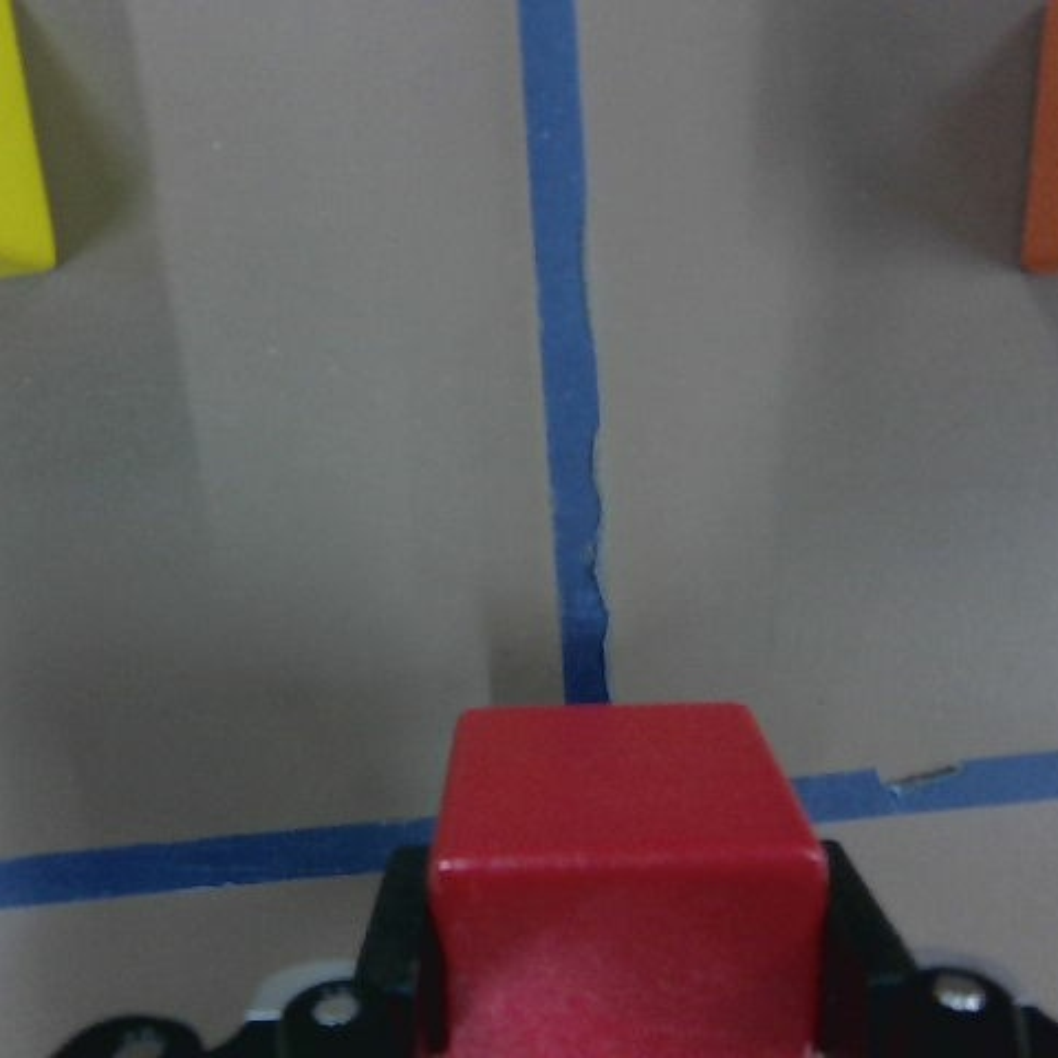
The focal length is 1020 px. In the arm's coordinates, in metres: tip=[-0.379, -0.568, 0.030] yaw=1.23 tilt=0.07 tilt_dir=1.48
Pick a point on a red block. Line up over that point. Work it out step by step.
Red block: at (627, 876)
Spot straight below the gripper: (612, 899)
Offset right in the picture ≈ -0.002 m
Offset up in the picture ≈ 0.018 m
Picture right, in the arm's axes = (cos(yaw), sin(yaw)) = (cos(1.23), sin(1.23)) = (0.334, 0.942)
Picture up, in the arm's axes = (-sin(yaw), cos(yaw)) = (-0.942, 0.334)
Move = offset right × picture right + offset up × picture up = -0.002 × (0.334, 0.942) + 0.018 × (-0.942, 0.334) = (-0.018, 0.004) m
New position = tip + move = (-0.379, -0.568) + (-0.018, 0.004) = (-0.397, -0.564) m
Length of the move = √((-0.018)² + 0.004²) = 0.018 m
Already lined up (within 0.02 m)? 0.018 < 0.02, so yes
